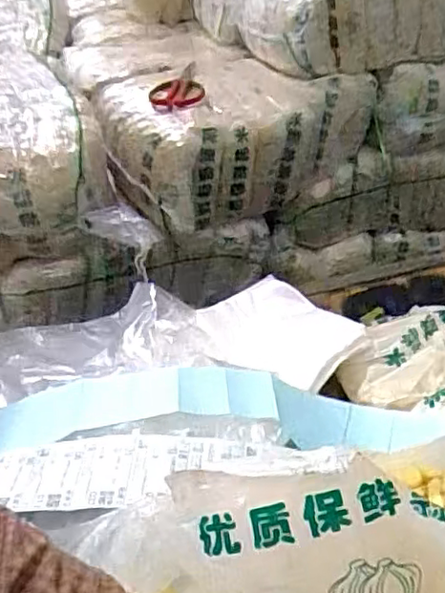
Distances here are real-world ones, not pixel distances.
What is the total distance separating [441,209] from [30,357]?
3.395 ft

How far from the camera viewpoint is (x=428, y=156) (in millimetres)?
1331

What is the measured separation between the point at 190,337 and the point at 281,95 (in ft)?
2.163

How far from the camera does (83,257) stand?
109.3cm

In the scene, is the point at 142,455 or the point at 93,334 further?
the point at 93,334

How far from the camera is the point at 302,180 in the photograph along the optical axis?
1223mm

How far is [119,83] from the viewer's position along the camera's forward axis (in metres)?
1.188

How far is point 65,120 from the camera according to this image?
3.511ft

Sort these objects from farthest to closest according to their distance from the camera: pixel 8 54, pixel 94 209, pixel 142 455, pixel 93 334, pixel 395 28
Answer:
1. pixel 8 54
2. pixel 395 28
3. pixel 94 209
4. pixel 93 334
5. pixel 142 455

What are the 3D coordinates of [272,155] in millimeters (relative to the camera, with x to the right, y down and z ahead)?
(92, -258, 1118)

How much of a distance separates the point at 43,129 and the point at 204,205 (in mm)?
307

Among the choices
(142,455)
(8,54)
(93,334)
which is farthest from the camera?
(8,54)

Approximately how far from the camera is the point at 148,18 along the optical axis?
1.614 metres

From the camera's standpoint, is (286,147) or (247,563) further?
(286,147)

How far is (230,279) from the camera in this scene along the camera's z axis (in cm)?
129.4

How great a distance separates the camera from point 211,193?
3.655 ft

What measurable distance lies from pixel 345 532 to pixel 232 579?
85 millimetres

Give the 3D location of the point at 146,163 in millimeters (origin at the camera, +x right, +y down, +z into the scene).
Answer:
(-131, -232, 1077)

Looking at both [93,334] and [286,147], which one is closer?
[93,334]

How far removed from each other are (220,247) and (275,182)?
0.537 feet

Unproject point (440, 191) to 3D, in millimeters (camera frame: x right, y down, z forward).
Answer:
(501, -242, 1389)

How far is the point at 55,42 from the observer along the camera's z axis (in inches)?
58.93

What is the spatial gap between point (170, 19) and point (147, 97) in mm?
549
